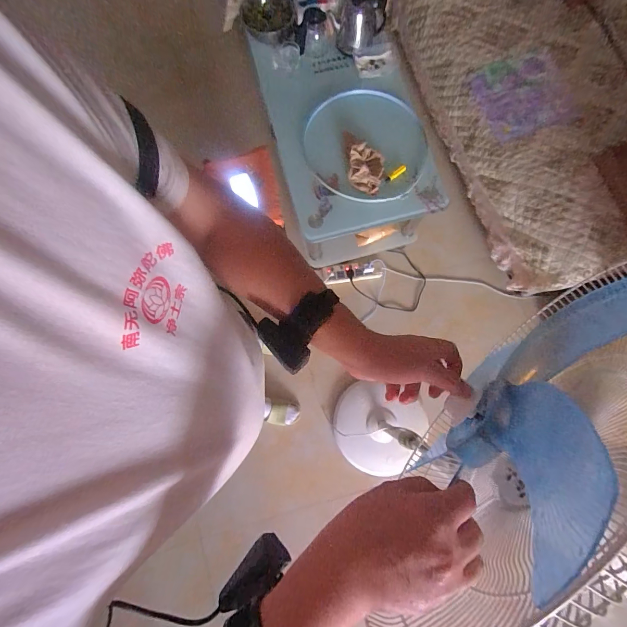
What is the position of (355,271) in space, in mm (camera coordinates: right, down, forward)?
(193, -193, 1506)

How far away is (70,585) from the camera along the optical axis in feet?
0.665

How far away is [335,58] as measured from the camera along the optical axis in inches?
51.50

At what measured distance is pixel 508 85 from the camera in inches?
54.57

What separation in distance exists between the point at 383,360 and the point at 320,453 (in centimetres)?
118.1

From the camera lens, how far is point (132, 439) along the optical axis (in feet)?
0.797

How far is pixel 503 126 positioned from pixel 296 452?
5.284 ft

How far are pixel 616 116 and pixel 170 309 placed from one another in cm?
187.3

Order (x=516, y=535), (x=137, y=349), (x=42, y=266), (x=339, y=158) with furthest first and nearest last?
(x=339, y=158) → (x=516, y=535) → (x=137, y=349) → (x=42, y=266)

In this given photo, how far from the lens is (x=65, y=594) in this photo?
0.200m

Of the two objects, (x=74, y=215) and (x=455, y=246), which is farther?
(x=455, y=246)

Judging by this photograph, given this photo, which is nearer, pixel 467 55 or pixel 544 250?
pixel 544 250

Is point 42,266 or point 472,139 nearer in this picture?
point 42,266

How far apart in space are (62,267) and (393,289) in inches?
58.10

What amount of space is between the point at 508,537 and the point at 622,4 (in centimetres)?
220.6

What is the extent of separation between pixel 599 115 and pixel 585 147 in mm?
187

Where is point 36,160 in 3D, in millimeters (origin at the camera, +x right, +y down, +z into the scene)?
(-144, -79, 172)

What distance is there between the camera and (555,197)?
3.959 feet

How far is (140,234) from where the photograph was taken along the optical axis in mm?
230

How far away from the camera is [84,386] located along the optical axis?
0.208 m

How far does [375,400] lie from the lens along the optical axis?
1.415 meters

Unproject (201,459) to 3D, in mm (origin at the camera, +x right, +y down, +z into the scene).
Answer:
(-105, 136, 309)

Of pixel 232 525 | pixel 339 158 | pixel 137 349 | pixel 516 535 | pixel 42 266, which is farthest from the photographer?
pixel 232 525
